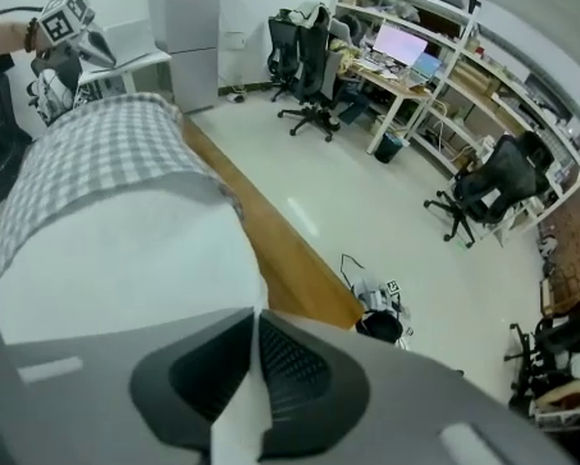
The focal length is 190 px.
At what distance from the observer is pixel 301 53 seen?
1.304 meters

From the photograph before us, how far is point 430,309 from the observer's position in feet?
3.640

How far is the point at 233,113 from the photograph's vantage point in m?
1.716

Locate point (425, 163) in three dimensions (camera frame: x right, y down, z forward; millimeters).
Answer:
(1583, -756, 1979)

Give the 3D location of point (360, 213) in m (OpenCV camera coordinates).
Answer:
(0.500, -0.131, 1.369)

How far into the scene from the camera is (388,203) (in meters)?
1.490

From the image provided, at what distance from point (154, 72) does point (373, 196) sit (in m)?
2.193

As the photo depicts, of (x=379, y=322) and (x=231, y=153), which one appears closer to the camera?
(x=379, y=322)

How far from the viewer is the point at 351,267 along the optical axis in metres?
1.141

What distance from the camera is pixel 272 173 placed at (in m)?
1.384

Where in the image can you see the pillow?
(123, 261)

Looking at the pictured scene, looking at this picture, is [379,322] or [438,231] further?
[438,231]

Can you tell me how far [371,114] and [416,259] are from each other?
205.6 cm

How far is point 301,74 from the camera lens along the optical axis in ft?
4.388

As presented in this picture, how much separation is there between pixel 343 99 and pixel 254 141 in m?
0.884

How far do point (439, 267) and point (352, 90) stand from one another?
1573 mm

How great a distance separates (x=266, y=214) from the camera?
39.9cm

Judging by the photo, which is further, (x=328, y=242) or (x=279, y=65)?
(x=279, y=65)
